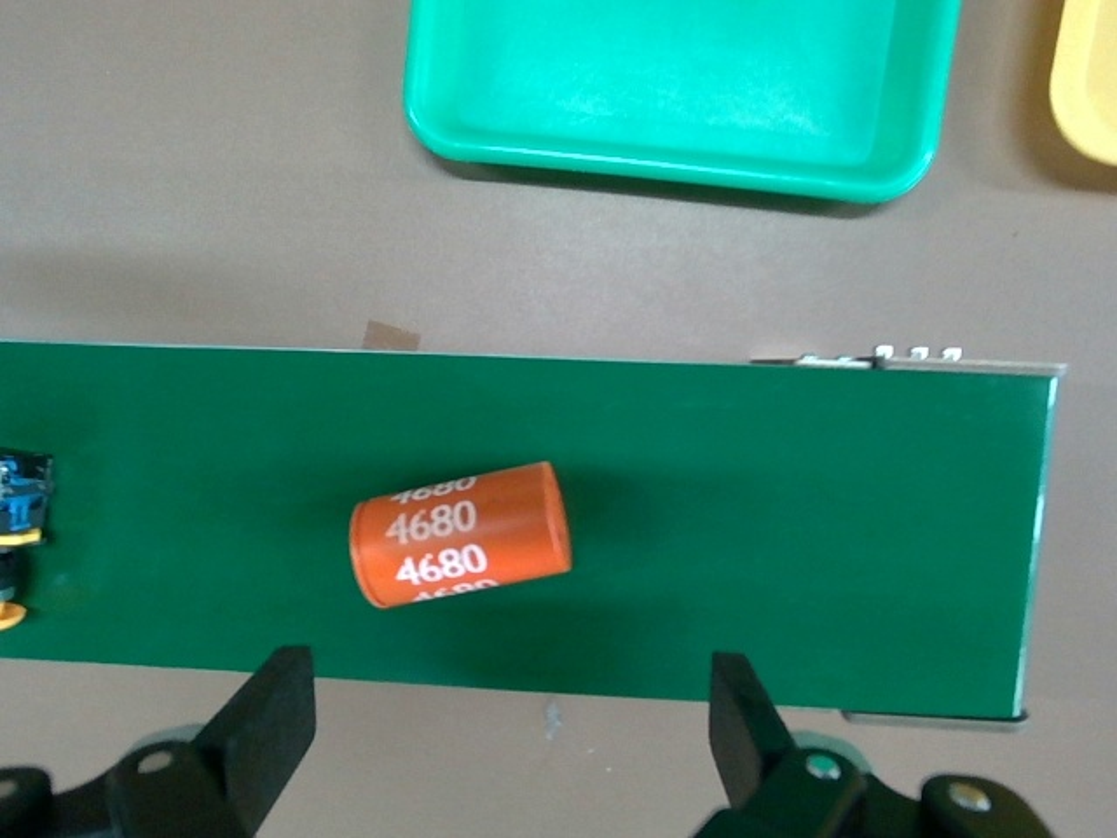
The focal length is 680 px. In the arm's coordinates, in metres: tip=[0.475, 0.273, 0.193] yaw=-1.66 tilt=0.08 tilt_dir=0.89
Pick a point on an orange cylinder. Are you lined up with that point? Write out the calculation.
Orange cylinder: at (486, 531)
Spot straight below the gripper: (546, 570)
Gap right in the image ≈ -0.021 m
Gap up in the image ≈ 0.015 m
Image right, in the arm's axes = (cos(yaw), sin(yaw)) = (cos(-1.66), sin(-1.66)) = (-0.089, -0.996)
Image up, in the arm's axes = (-sin(yaw), cos(yaw)) = (0.996, -0.089)
Move = gap right * image right + gap up * image up = -0.021 * (-0.089, -0.996) + 0.015 * (0.996, -0.089) = (0.017, 0.020) m
Goal = tip + move = (0.475, 0.273) + (0.017, 0.020) = (0.492, 0.293) m
Distance to move = sqrt(0.017^2 + 0.020^2) = 0.026 m
Lined up (within 0.02 m)? 0.026 >= 0.02, so no
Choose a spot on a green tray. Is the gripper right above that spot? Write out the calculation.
Green tray: at (805, 96)
Spot straight below the gripper: (546, 570)
Gap right in the image ≈ 0.124 m
Gap up in the image ≈ 0.207 m
Image right, in the arm's axes = (cos(yaw), sin(yaw)) = (cos(-1.66), sin(-1.66)) = (-0.089, -0.996)
Image up, in the arm's axes = (-sin(yaw), cos(yaw)) = (0.996, -0.089)
Move = gap right * image right + gap up * image up = 0.124 * (-0.089, -0.996) + 0.207 * (0.996, -0.089) = (0.195, -0.142) m
Goal = tip + move = (0.475, 0.273) + (0.195, -0.142) = (0.670, 0.131) m
Distance to move = sqrt(0.195^2 + (-0.142)^2) = 0.241 m
Lined up (within 0.02 m)? 0.241 >= 0.02, so no
